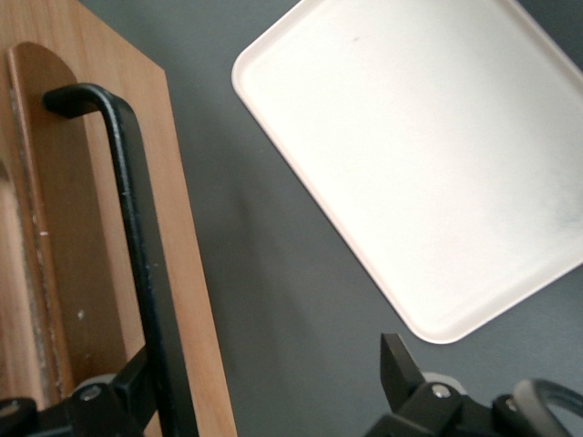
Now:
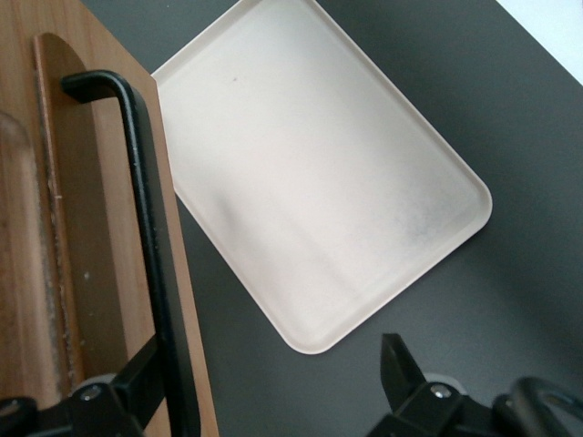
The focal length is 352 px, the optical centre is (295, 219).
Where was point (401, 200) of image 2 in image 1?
[550, 182]
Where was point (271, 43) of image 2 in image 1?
out of view
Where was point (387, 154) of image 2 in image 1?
[536, 129]
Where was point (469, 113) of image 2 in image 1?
out of view
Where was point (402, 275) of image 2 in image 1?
[546, 265]
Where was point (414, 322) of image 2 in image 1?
[559, 316]
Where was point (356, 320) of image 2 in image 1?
[490, 310]
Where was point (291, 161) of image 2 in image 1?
[420, 136]
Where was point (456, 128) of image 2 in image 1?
out of view
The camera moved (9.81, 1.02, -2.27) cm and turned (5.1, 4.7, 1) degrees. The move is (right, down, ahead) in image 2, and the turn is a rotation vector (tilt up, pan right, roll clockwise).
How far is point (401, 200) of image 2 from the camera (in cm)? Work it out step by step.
In image 1: (550, 182)
Lens distortion: small
Without the rotation = (550, 182) rotated by (-5.1, -4.7, -1) degrees = (507, 211)
Parallax in x = 507 - 401 = 106 px
Pixels from centre = 507 - 295 = 212 px
Depth = (focal length * move right - pixels from centre * move ahead) / parallax = (352 * 9.81 - 212 * (-2.27)) / 106 = (3453.12 - (-481.24)) / 106 = 3934.36 / 106 = 37.1 cm
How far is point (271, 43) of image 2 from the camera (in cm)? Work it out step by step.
In image 1: out of view, so can't triangulate
Depth ≈ 39.7 cm
